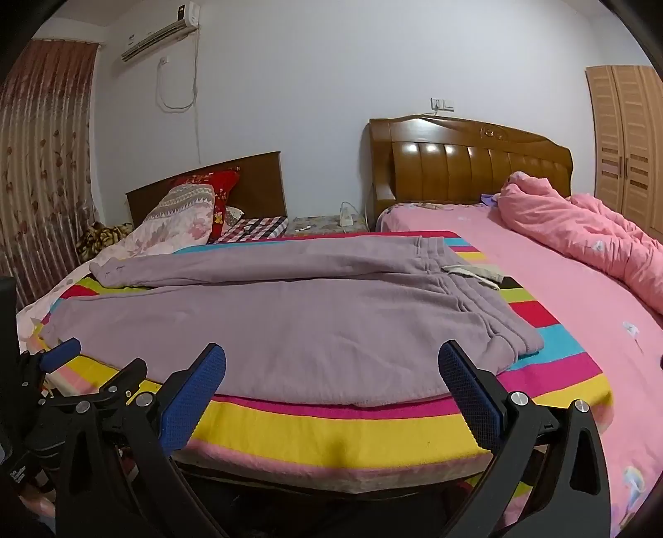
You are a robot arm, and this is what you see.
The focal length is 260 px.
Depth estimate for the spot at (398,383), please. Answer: 0.21m
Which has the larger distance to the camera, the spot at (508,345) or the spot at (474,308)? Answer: The spot at (474,308)
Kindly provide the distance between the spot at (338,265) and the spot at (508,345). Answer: 0.29m
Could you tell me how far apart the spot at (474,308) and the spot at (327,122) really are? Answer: 1.64m
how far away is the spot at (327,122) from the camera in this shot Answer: 1.52m
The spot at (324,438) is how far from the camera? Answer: 0.18m
